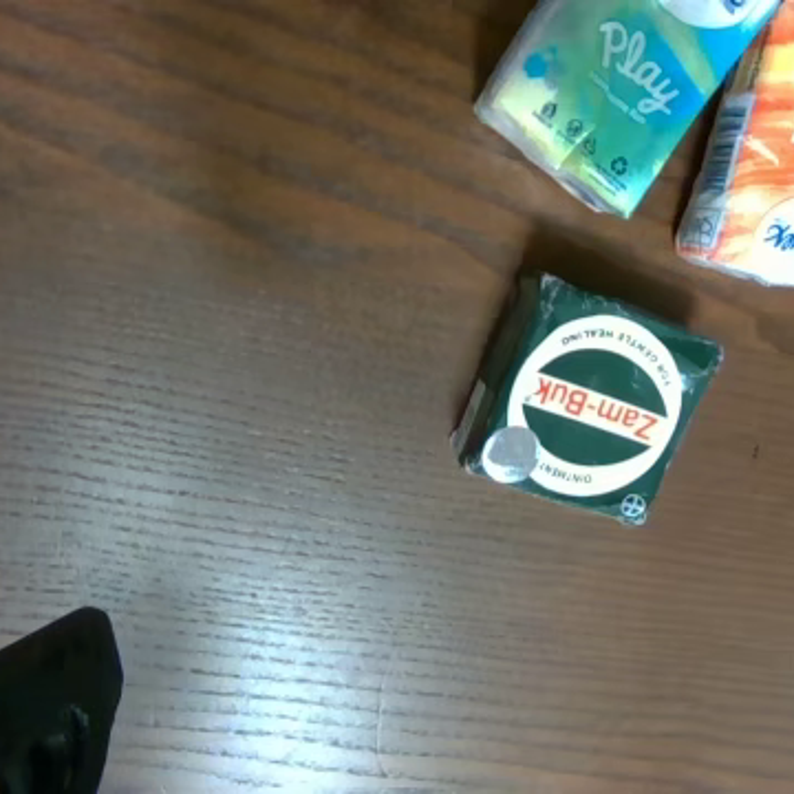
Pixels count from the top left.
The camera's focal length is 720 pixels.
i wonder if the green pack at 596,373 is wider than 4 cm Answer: yes
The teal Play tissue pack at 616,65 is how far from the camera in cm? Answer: The camera sees the teal Play tissue pack at 616,65 at a depth of 18.1 cm.
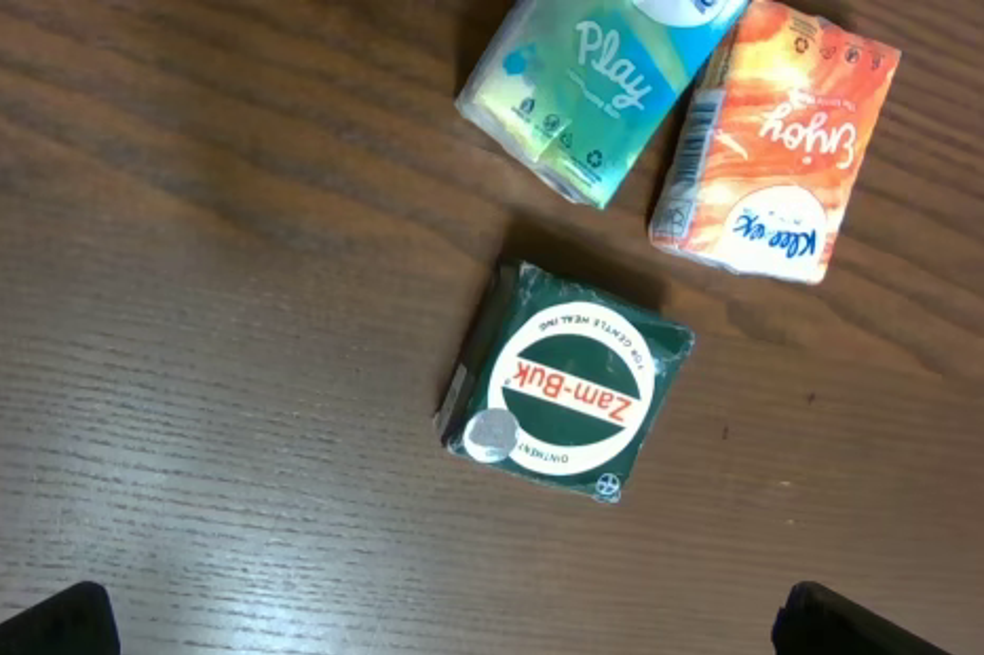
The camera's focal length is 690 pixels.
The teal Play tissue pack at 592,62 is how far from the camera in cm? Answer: The camera sees the teal Play tissue pack at 592,62 at a depth of 18.1 cm.
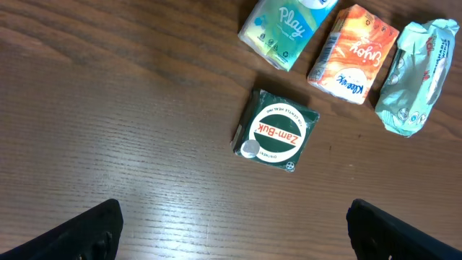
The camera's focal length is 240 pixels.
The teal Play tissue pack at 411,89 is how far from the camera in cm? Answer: The camera sees the teal Play tissue pack at 411,89 at a depth of 22.7 cm.
